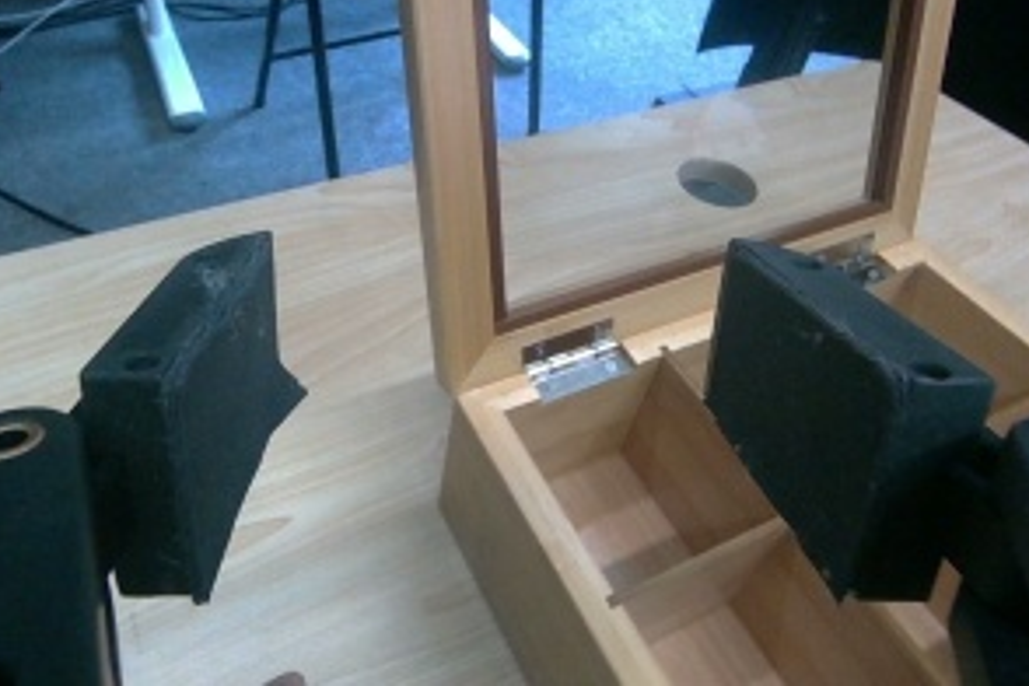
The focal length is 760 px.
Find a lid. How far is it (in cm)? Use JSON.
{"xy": [558, 257], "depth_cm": 26.3}
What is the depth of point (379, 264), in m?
0.40
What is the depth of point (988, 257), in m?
0.44
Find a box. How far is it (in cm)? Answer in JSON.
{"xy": [652, 586], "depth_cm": 21.3}
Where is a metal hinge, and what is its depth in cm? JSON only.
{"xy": [579, 358], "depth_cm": 27.0}
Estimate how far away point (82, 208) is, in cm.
130.8
